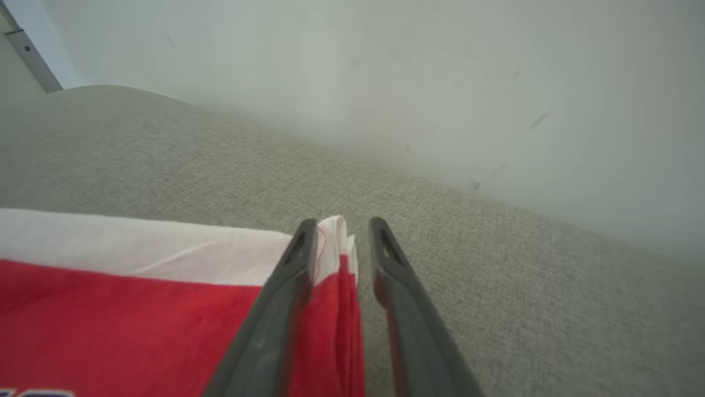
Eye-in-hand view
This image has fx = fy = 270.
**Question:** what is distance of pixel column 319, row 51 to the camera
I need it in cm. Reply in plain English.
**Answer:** Around 30.0 centimetres.

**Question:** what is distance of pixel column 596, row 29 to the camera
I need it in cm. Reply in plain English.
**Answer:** Around 17.6 centimetres.

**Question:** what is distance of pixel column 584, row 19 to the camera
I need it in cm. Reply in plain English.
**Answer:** Around 17.6 centimetres.

